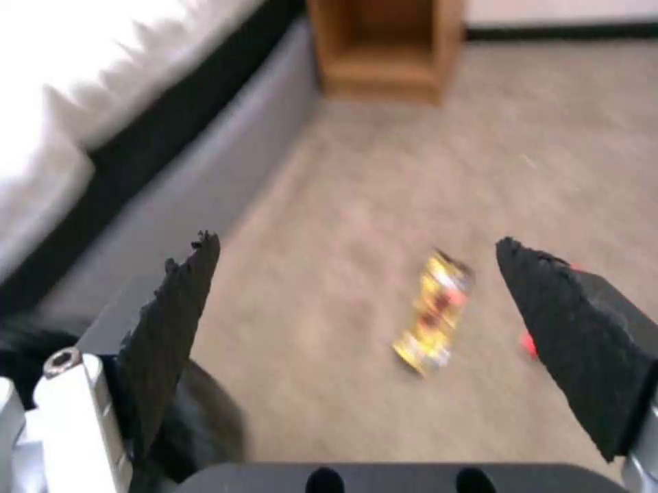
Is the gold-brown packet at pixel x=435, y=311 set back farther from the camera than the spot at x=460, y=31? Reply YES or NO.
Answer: NO
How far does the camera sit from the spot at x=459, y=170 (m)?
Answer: Maybe 0.823 m.
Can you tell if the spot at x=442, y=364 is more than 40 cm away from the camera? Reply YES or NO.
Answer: YES
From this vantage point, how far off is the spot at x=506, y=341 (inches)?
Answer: That's 22.6 in.
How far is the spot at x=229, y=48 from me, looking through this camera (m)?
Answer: Roughly 0.816 m from the viewpoint.
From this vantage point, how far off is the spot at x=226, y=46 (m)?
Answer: It's roughly 0.806 m from the lens.
